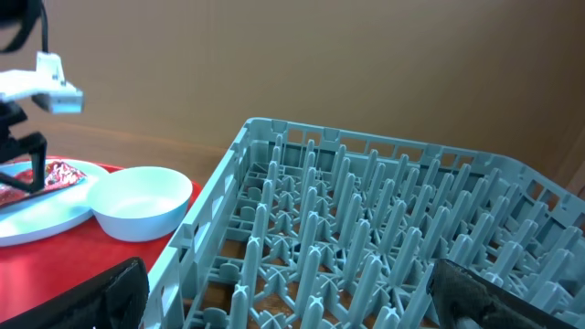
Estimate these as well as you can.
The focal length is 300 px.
**What does the blue bowl measure across (centimeters)?**
10.7

